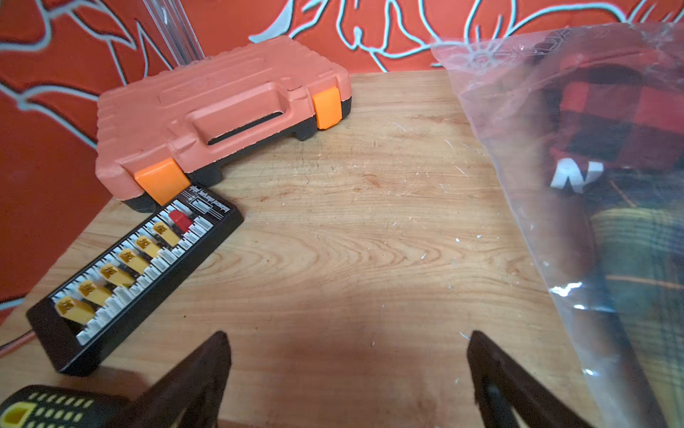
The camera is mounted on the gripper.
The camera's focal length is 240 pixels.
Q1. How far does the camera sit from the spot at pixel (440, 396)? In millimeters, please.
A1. 139 mm

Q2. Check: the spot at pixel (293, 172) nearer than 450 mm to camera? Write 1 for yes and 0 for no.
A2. 1

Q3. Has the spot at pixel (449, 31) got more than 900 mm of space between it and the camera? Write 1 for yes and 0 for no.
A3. 0

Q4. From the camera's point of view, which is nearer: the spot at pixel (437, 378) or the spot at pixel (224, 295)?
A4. the spot at pixel (437, 378)

